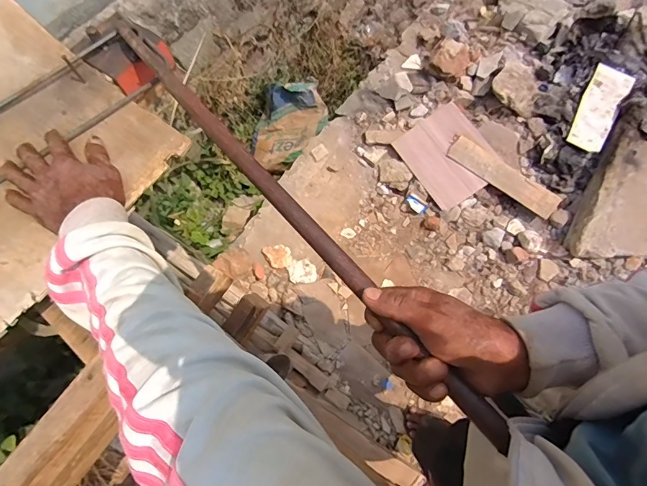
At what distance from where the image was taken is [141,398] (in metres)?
0.26

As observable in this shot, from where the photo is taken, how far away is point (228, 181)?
79.07 inches

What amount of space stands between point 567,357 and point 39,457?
0.49 metres

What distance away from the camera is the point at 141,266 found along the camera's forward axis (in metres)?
0.36

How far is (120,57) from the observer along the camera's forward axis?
544 mm

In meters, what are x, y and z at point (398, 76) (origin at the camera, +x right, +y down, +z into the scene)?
(0.298, -0.665, 1.606)

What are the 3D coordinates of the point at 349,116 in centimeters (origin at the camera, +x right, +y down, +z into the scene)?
(11.1, -53.3, 170.0)

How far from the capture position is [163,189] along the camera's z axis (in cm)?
192.1

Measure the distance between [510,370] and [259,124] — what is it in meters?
2.04

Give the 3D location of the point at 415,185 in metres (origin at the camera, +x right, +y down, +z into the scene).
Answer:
(0.353, -0.220, 1.541)

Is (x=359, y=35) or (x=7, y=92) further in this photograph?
(x=359, y=35)

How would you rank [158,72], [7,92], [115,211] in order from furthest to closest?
[7,92], [158,72], [115,211]

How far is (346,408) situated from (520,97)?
127.5 cm

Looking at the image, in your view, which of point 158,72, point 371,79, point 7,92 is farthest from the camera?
point 371,79

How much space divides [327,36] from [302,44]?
0.16m

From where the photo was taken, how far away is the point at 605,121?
1.45 meters

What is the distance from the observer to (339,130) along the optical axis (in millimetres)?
1672

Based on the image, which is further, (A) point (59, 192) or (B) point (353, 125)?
(B) point (353, 125)

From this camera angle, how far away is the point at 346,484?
23.4 cm

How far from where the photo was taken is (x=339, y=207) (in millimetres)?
1573

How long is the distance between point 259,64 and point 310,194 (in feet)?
3.00

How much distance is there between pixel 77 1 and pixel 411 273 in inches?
56.83

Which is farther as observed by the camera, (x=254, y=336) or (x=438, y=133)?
(x=438, y=133)
